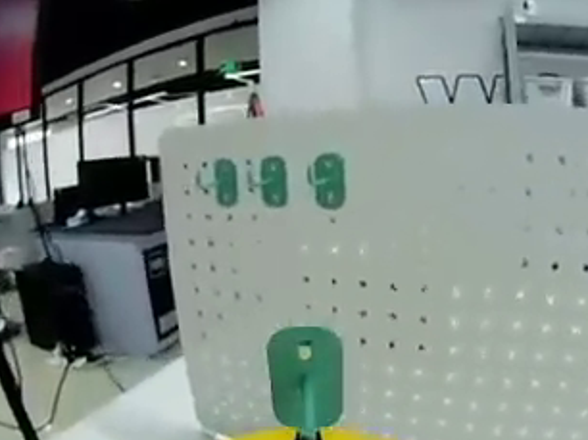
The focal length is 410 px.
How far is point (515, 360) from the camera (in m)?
0.288
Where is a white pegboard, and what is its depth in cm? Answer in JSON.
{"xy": [552, 323], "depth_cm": 27.0}
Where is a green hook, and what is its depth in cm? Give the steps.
Pixel: (304, 377)
Edges: (271, 382), (343, 382)
Size in pixels = 343 - 271 = 72 px
True size: about 2.5 cm
Depth = focal length * true size / size in pixels = 410 * 2.5 / 72 = 14.2 cm
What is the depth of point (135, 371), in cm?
208.3
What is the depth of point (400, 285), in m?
0.319
